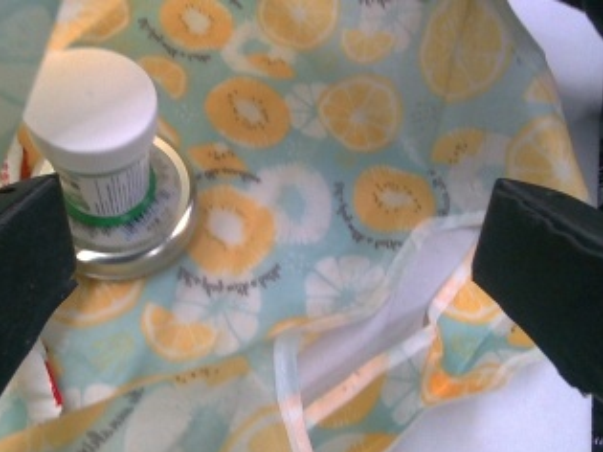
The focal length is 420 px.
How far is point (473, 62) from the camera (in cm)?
19.7
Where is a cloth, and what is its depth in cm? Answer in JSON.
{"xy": [353, 112], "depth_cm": 24.4}
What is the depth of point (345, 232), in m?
0.213
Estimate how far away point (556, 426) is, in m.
0.196
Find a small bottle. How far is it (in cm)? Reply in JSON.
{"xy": [90, 110], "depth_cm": 12.6}
